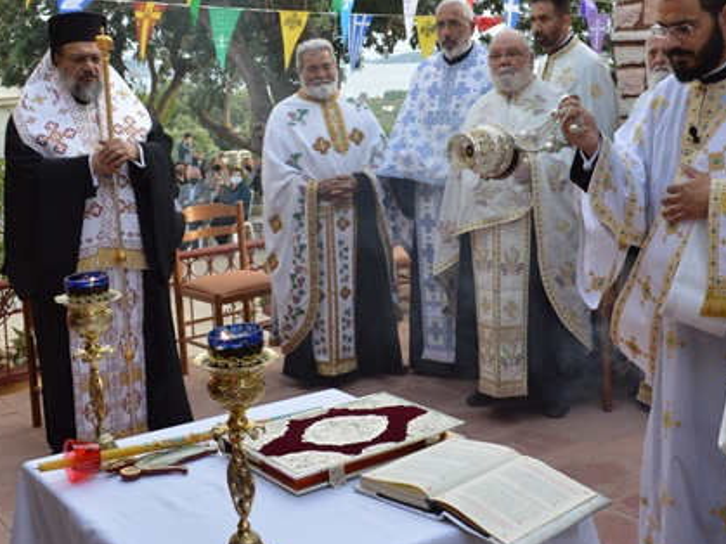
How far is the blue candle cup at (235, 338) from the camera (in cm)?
190.3
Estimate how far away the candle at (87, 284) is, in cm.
260.2
